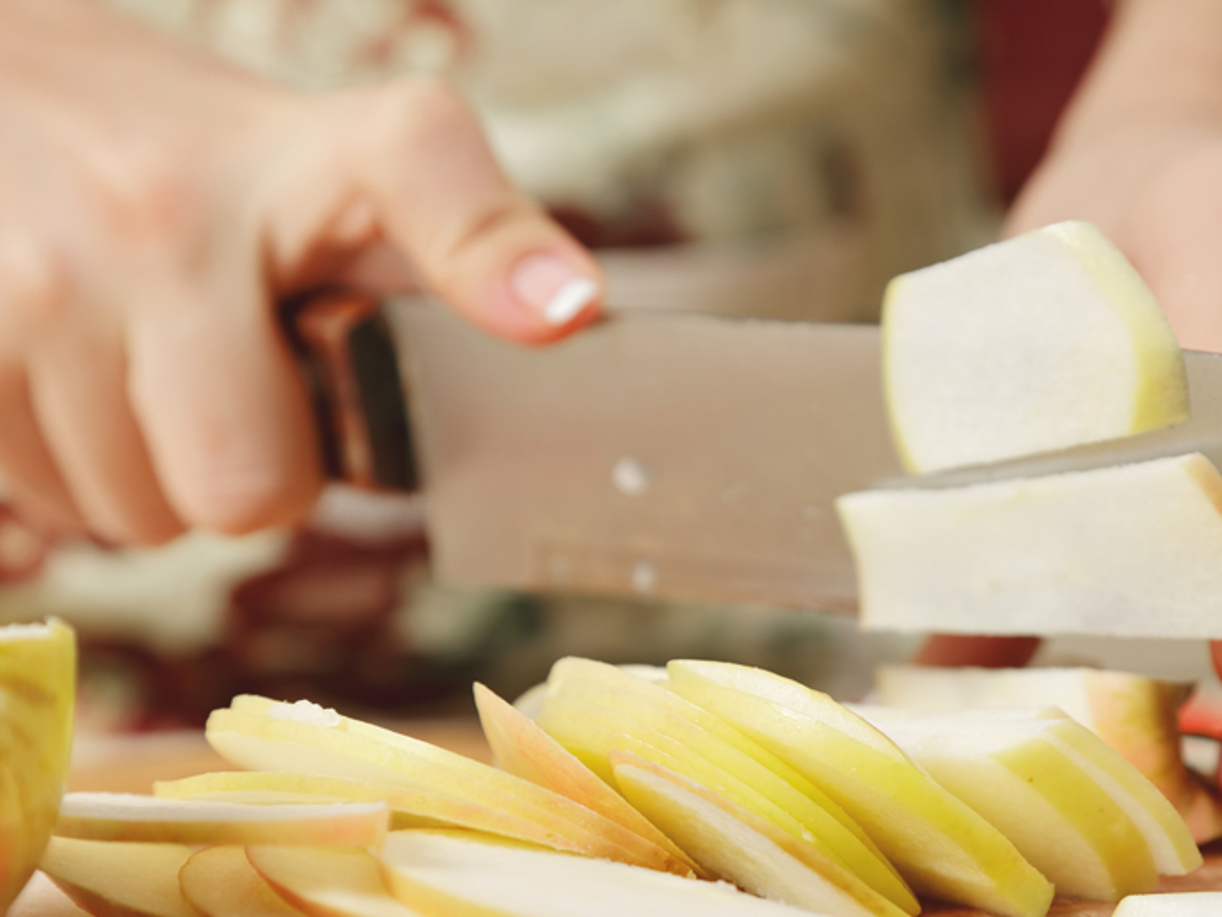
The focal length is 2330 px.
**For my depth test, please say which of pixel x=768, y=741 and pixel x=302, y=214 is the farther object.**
pixel x=302, y=214

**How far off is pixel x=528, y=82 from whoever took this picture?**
about 49.8 centimetres

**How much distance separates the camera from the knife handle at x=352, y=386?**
about 38.1 centimetres

